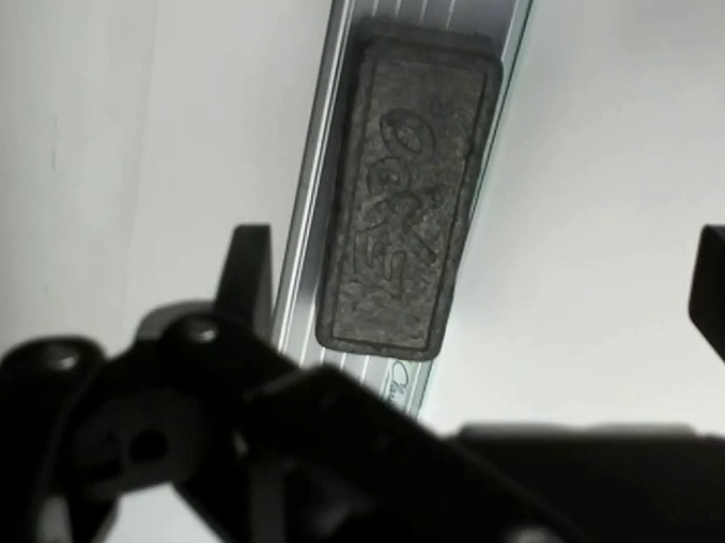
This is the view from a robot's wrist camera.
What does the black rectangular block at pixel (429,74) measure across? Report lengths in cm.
4.8 cm.
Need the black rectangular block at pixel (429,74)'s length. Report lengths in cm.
12.3 cm.
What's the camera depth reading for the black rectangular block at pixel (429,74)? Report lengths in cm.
26.2 cm.
